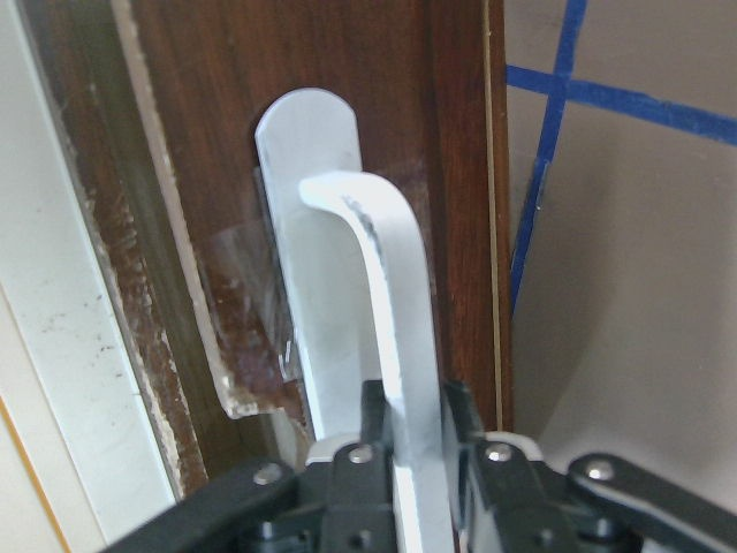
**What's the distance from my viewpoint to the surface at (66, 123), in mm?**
approx. 162 millimetres

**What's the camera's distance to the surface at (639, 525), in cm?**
approx. 9.4 centimetres

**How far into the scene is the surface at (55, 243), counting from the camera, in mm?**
approx. 172 millimetres

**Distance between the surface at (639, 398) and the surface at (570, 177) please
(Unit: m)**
approx. 0.120 metres

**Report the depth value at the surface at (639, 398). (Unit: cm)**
approx. 27.9 centimetres

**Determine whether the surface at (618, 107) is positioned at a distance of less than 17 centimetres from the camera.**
no

